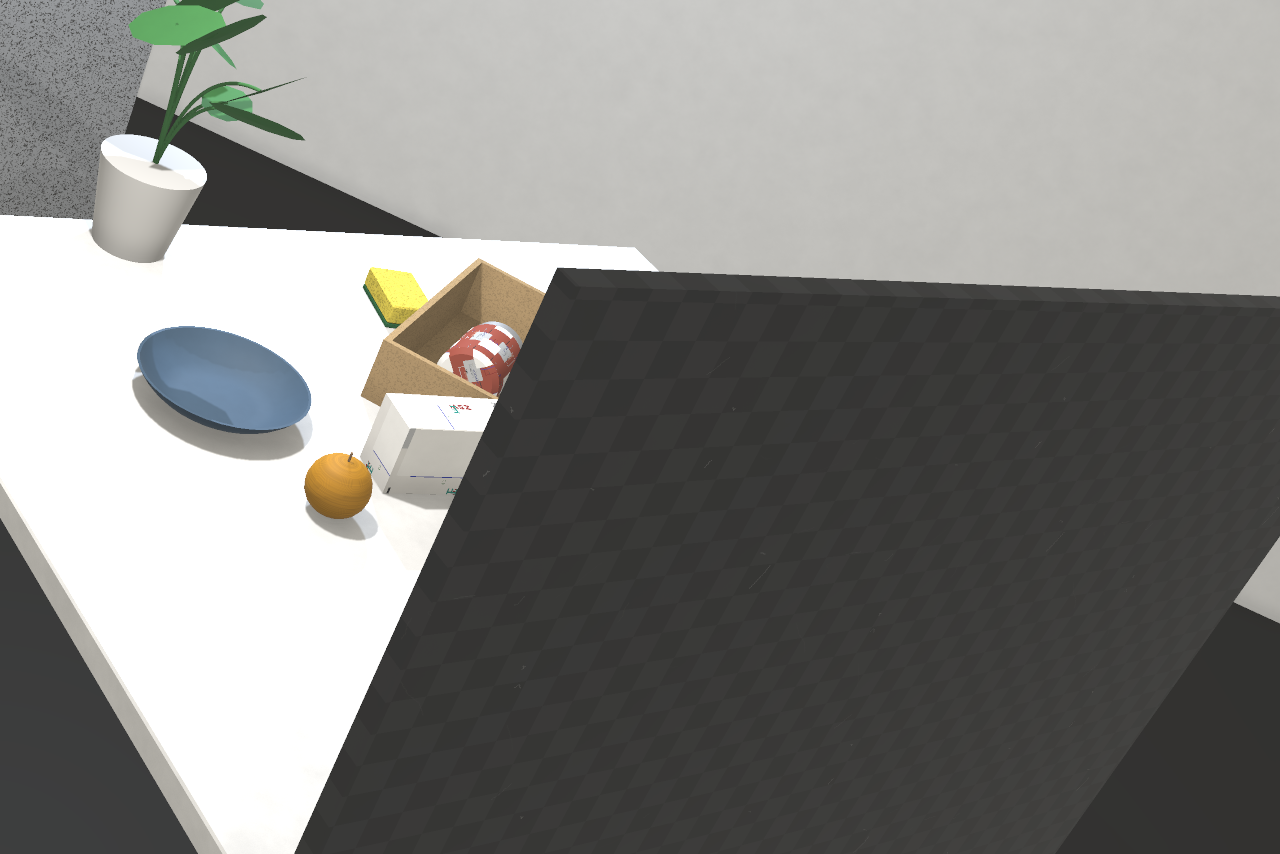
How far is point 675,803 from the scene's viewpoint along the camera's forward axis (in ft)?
5.201

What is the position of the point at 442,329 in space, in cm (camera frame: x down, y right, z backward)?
(-11.6, -23.6, -226.0)

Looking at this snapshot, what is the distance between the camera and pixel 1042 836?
85.59 inches

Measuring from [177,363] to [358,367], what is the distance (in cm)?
23.0

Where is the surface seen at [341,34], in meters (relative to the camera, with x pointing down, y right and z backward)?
(-0.907, -0.689, -4.375)

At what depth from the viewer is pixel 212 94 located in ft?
6.836

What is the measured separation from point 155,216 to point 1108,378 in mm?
1059

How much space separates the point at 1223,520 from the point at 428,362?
83.7 cm

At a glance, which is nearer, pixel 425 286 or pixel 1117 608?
pixel 1117 608

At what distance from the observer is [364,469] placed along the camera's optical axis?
1834mm

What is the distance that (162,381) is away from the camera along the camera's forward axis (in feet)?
6.264

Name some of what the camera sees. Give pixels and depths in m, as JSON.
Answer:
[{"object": "sponge", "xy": [393, 295], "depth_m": 2.219}, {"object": "jar", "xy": [484, 356], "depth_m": 2.085}]

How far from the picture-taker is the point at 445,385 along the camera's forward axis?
2.027 meters

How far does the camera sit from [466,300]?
2.311 metres

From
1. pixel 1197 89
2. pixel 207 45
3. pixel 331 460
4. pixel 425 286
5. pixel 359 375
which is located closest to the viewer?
pixel 331 460

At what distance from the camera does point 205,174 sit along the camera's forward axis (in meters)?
2.107

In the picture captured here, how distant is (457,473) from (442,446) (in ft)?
0.152

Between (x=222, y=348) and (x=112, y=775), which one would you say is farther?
(x=112, y=775)
